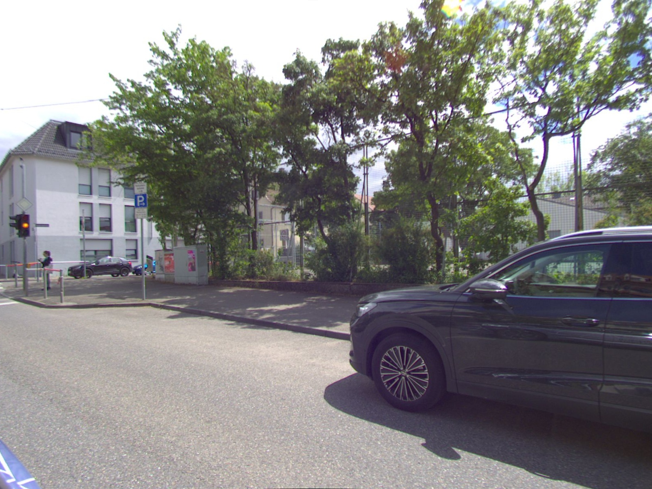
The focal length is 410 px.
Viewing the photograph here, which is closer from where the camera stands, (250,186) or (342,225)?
(342,225)

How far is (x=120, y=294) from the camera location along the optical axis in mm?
13688

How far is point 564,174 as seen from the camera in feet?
31.3

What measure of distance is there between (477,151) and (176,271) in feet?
40.9

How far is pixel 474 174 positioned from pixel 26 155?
3209cm

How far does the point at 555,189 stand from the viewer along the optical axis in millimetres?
9736

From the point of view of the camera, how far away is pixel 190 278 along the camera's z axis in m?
16.1

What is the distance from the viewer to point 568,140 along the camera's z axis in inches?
374

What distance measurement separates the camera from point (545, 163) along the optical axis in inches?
358

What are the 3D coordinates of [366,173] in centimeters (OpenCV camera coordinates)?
(129, -219, 1306)

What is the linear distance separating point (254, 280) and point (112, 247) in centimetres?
2322

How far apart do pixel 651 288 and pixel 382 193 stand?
26.7 ft

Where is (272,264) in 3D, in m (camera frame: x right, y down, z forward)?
(-2.01, 0.72, 15.22)

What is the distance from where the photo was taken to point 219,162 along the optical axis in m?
13.8

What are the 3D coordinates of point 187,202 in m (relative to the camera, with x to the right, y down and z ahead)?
(-5.51, -1.62, 16.03)

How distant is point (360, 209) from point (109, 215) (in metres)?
27.9

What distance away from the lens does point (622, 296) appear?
10.5 feet

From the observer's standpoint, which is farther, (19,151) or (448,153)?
(19,151)

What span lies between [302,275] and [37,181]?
26047mm

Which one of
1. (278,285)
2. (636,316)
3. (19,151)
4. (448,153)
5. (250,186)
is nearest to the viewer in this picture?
(636,316)

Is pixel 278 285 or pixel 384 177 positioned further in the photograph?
pixel 278 285

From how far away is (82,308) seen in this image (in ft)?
37.0

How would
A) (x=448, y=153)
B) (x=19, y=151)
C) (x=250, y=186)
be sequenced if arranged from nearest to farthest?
1. (x=448, y=153)
2. (x=250, y=186)
3. (x=19, y=151)
